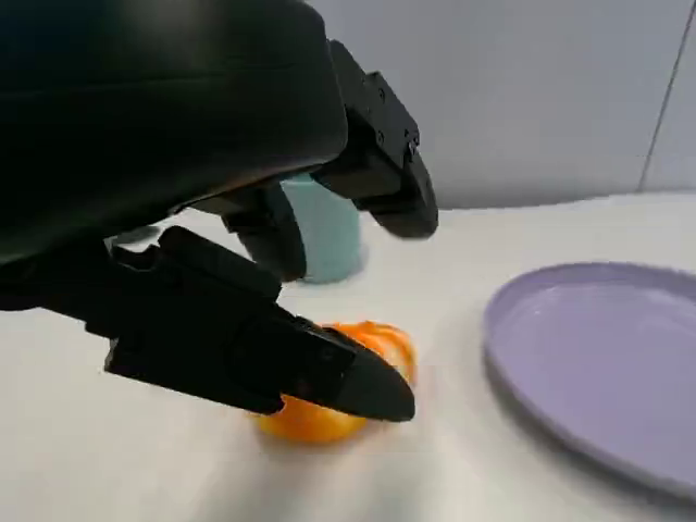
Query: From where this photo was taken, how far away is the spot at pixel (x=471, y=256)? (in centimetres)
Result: 40.5 cm
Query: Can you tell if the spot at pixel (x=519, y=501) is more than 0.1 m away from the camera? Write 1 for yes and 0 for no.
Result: 1
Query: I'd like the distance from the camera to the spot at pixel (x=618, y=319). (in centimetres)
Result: 30.0 cm
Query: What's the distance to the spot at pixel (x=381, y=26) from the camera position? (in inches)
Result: 18.5 in
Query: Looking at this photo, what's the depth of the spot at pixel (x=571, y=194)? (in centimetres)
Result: 53.3 cm
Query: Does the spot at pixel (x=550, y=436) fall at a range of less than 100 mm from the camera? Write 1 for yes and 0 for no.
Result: 0
